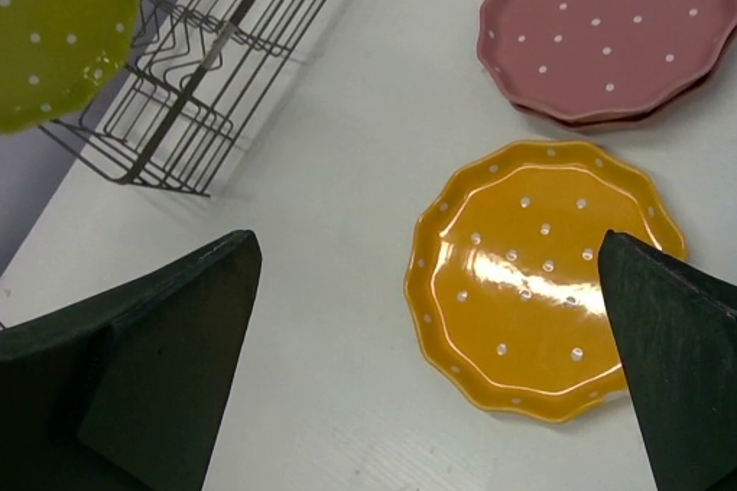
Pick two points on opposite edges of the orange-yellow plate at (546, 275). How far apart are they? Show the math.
Physical span ≈ 19.7 cm
Opposite edges: (477, 407), (593, 144)
Apparent span = sqrt((593 - 477)^2 + (407 - 144)^2) = 287 px
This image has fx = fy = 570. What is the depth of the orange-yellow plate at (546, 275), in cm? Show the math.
Distance from the camera = focal length * physical span / apparent span = 570 * 19.7 / 287 = 39.1 cm
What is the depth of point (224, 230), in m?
0.55
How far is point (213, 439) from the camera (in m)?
0.12
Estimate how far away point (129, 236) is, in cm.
60.4
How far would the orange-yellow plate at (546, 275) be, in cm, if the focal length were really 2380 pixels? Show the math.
Distance from the camera = focal length * physical span / apparent span = 2380 * 19.7 / 287 = 163.4 cm
